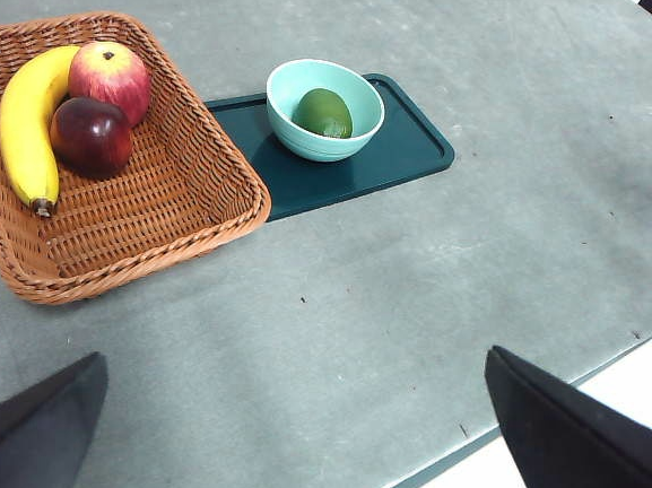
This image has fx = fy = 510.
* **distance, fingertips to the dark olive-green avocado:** 16.4 inches.
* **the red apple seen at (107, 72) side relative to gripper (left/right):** Left.
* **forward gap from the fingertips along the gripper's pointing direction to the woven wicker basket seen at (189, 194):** 13.3 inches.
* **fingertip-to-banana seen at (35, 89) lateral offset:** Left 8.7 inches.
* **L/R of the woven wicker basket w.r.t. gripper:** Left.
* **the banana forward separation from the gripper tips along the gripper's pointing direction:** 13.5 inches.
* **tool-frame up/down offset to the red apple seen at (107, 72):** Up 2.0 inches.
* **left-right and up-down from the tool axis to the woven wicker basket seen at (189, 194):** Left 3.9 inches; down 2.0 inches.
